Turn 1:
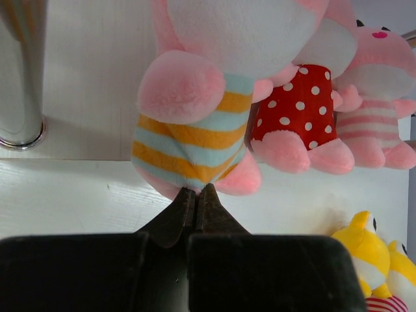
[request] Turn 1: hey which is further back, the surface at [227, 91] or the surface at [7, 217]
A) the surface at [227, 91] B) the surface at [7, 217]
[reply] B
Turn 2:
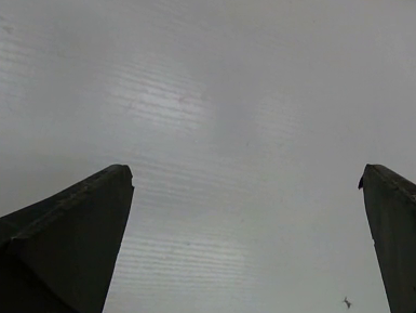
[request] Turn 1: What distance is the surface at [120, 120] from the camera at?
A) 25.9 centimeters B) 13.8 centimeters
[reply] A
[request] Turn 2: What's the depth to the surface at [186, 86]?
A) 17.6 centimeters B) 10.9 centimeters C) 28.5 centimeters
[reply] C
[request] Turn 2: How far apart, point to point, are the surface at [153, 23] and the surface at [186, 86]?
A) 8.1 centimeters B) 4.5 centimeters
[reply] B
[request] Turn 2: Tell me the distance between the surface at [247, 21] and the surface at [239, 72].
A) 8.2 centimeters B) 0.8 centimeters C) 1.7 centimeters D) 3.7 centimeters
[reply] D
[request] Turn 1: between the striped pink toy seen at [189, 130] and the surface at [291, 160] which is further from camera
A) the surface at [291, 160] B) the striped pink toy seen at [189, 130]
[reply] A
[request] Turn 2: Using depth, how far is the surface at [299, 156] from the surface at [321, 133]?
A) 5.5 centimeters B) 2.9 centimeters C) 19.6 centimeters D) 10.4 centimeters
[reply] B
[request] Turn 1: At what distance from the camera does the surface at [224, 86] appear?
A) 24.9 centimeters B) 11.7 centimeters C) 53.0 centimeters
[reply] B
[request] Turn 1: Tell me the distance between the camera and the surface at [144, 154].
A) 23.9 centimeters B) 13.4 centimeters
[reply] B
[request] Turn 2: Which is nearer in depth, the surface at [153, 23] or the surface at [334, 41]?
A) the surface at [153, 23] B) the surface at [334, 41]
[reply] A
